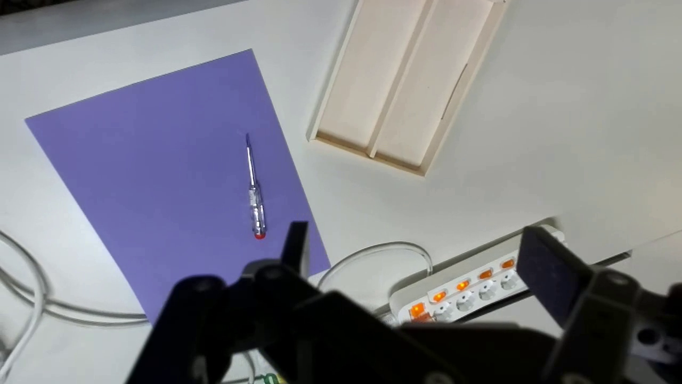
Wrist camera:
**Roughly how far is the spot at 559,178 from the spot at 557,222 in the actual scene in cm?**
8.3

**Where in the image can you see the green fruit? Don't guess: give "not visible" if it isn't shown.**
not visible

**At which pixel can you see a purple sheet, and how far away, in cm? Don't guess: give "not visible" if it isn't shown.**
181,176, 49.1 centimeters

